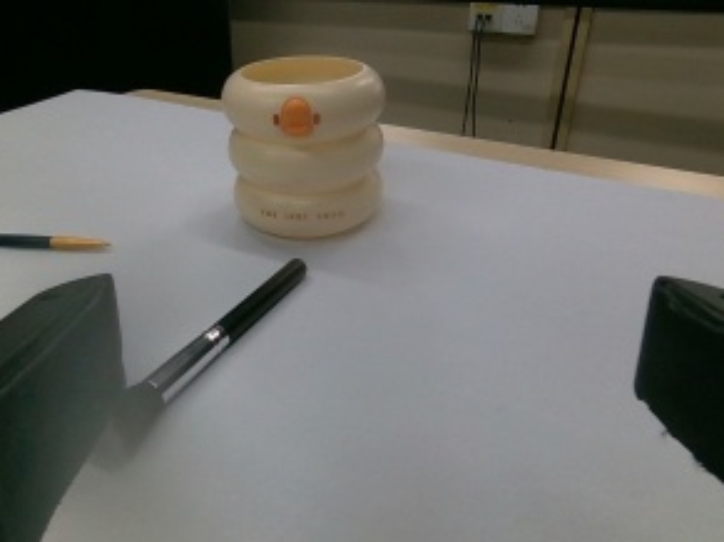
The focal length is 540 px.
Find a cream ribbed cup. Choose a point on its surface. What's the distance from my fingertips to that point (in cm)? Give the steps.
Where the fingertips would meet: at (372, 288), depth ≈ 11.2 cm
Cream ribbed cup: at (302, 103), depth ≈ 30.1 cm
Forward = object depth − fingertip depth = 30.1 − 11.2 = 18.9 cm
Right of the fingertips ≈ -2.4 cm
Down from the fingertips ≈ -9.2 cm
Distance = √(forward² + right² + down²) = √(18.9² + (-2.4)² + (-9.2)²) = 21.2 cm
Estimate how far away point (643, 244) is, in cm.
33.8
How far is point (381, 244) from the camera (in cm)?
34.7
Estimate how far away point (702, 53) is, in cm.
125.5
